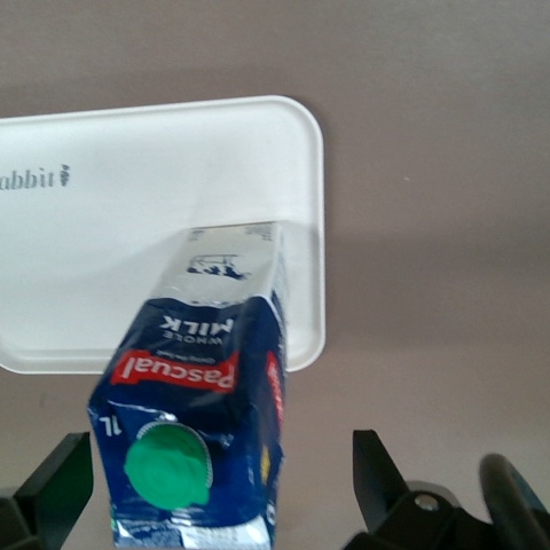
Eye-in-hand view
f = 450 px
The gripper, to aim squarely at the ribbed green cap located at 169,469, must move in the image down.
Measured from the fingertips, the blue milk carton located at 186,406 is 19 millimetres away.
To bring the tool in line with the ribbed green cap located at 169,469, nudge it left.
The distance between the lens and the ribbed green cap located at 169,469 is 163 millimetres.
